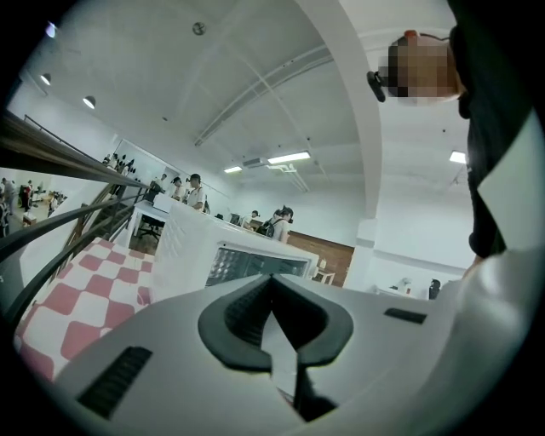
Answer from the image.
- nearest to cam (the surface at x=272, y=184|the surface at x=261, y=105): the surface at x=261, y=105
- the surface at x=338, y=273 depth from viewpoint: 2.7 meters
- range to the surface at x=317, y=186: 3.9 meters
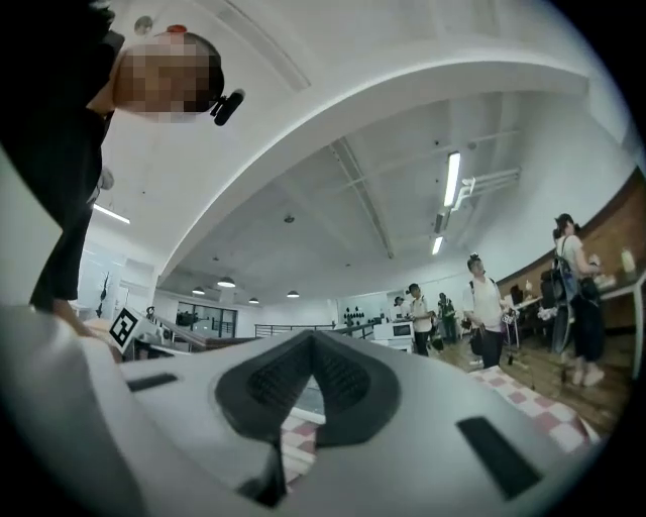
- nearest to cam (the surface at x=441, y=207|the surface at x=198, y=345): the surface at x=198, y=345
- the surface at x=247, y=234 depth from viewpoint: 4.2 meters
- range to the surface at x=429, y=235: 4.4 meters
